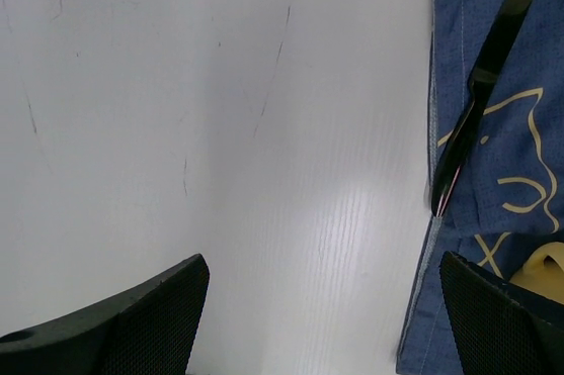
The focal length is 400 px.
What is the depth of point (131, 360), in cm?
9.1
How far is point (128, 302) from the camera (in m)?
0.096
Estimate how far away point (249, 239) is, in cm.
32.4
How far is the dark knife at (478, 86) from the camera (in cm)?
27.7
